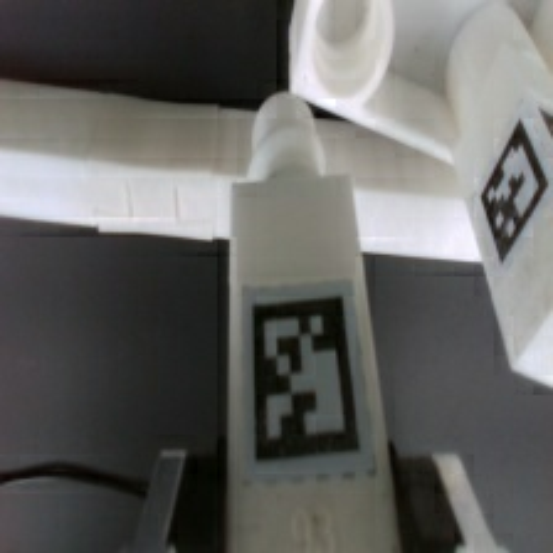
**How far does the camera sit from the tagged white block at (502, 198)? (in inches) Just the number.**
5.2

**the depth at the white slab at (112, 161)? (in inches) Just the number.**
6.4

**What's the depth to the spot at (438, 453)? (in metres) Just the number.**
0.304

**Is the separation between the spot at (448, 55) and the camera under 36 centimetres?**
Yes

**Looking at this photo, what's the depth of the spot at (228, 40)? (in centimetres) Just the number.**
17.1

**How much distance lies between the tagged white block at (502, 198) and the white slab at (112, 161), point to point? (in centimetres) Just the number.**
14.8

